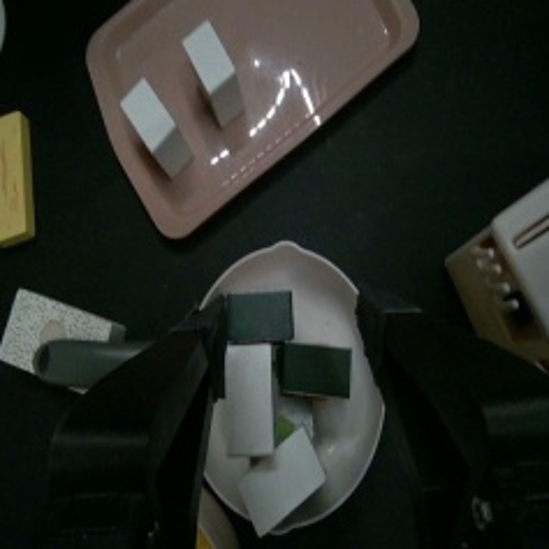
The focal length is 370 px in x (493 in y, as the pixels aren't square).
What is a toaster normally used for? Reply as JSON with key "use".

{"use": "toasting bread"}

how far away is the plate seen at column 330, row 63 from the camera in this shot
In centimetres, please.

27.4 cm from the camera.

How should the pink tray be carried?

Level, held by opposite edges

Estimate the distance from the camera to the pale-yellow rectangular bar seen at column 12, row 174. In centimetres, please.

Depth: 27.4 cm.

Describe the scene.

A black gripper is positioned over a pale bowl holding white and dark green blocks on a dark surface. Above it is a shiny pink tray with more blocks on it. A yellow block and a toy-like toaster are partly visible at the sides.

